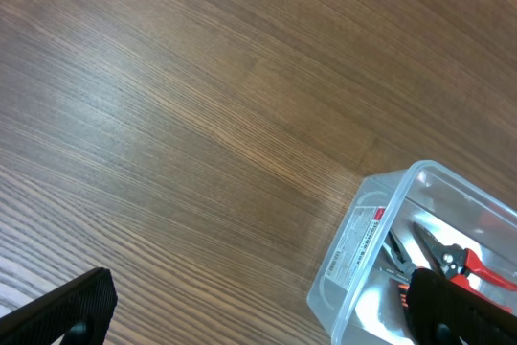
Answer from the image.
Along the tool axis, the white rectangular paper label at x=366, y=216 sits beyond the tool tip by 176 mm.
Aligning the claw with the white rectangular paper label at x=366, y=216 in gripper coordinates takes 97 mm right and 93 mm down.
